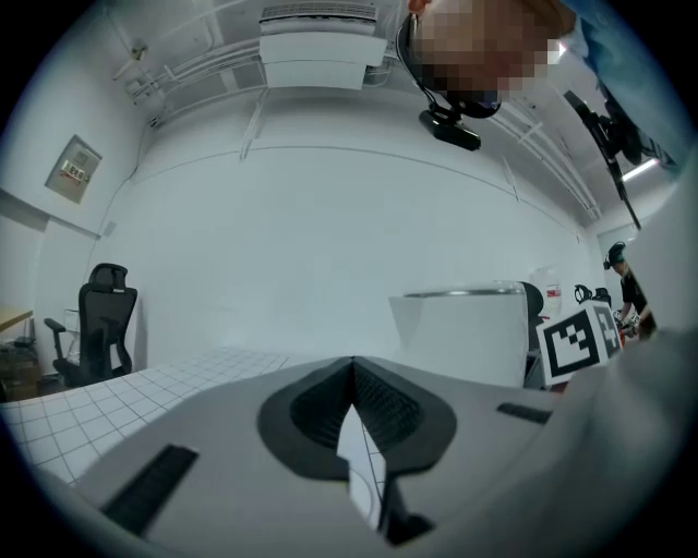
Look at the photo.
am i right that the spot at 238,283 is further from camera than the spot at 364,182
No
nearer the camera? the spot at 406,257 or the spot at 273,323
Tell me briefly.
That's the spot at 273,323.
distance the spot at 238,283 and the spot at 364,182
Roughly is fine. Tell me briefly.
0.95 meters or so.
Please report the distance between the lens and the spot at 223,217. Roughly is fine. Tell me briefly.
Somewhere near 0.82 meters.
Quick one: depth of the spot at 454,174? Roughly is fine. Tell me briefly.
Around 1.06 meters.
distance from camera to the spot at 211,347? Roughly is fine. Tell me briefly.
I'd estimate 0.72 meters.
